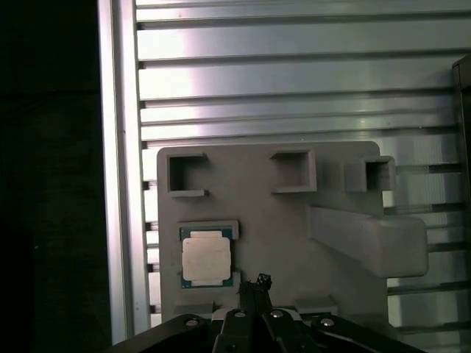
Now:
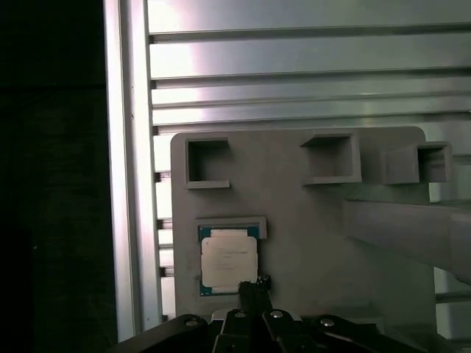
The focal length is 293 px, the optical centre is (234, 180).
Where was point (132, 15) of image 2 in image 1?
[123, 44]
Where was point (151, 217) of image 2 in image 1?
[140, 220]
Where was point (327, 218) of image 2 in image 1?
[293, 222]
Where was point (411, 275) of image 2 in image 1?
[366, 271]
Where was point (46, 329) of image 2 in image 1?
[46, 326]
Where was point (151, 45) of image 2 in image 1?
[140, 71]
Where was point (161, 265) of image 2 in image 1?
[149, 262]
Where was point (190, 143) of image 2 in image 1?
[171, 158]
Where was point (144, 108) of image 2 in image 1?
[134, 125]
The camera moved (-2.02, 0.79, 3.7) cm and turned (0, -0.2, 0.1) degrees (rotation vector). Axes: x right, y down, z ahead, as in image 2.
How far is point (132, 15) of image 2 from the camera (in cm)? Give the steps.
Same point in image 1: (123, 44)
Lens distortion: small
Corrected for the turn = (123, 44) rotated by (0, 0.2, -0.1) degrees = (124, 44)
Shift in y = 44 - 15 = 29 px
Pixels from centre = 44 - 180 = -136 px
Depth = (focal length * move down - pixels from centre * move ahead) / shift = (293 * 0.79 - (-136) * 3.7) / 29 = (231.47 - (-503.2)) / 29 = 734.67 / 29 = 25.3 cm
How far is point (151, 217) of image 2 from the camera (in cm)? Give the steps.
Same point in image 1: (140, 220)
Lens distortion: small
Corrected for the turn = (140, 220) rotated by (0, 0.2, -0.1) degrees = (141, 220)
Shift in x = 141 - 151 = -10 px
Pixels from centre = 141 - 234 = -93 px
Depth = (focal length * move right - pixels from centre * move ahead) / shift = (293 * (-2.02) - (-93) * 3.7) / (-10) = (-591.86 - (-344.1)) / (-10) = -247.76 / (-10) = 24.8 cm
